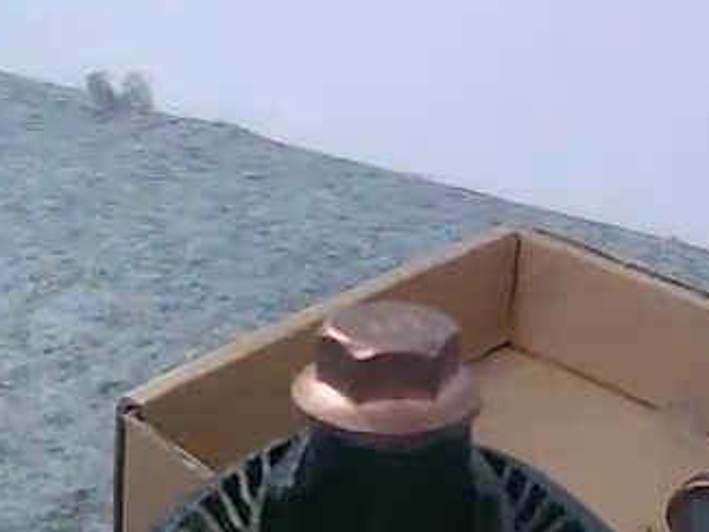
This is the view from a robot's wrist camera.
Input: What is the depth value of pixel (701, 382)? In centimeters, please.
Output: Depth: 27.4 cm.
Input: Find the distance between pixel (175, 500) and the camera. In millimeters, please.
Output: Roughly 202 mm.
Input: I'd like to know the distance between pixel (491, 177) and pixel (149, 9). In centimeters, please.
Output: Straight line: 19.3 cm.
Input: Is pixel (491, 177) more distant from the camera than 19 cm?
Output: Yes
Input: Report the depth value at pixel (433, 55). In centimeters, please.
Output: The depth is 44.4 cm.
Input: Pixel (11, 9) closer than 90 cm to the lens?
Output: Yes
